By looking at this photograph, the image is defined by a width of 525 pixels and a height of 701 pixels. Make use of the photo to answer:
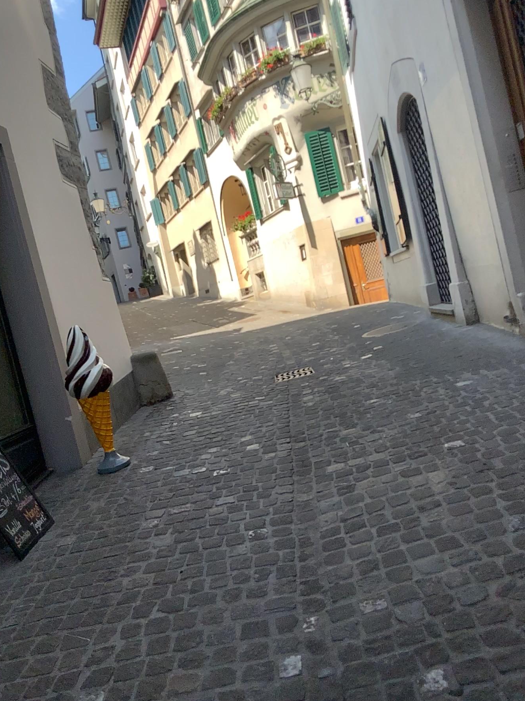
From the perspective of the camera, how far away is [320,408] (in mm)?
4415

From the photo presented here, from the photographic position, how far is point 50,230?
4880 millimetres

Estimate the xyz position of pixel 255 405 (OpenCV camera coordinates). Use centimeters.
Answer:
(-6, 43, 493)

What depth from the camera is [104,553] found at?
2.89 m

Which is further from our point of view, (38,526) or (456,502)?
(38,526)

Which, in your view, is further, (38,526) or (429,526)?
(38,526)

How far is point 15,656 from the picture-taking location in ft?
7.34

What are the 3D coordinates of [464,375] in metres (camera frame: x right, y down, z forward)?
(1.37, 0.17, 4.25)

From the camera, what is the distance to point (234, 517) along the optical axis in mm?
2953

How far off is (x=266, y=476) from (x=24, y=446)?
2038 mm

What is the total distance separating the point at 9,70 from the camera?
480 cm

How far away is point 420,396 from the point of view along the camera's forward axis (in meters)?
4.07

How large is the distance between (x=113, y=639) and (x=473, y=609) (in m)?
1.21

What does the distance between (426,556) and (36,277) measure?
3230 millimetres

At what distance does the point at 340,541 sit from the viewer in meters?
2.51

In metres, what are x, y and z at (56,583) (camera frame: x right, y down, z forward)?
(-0.88, 0.99, 2.71)

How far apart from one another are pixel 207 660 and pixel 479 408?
217 cm

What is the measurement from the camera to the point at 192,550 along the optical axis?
2.72 metres

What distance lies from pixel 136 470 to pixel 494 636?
2668 millimetres

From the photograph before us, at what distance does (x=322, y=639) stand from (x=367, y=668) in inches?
8.3
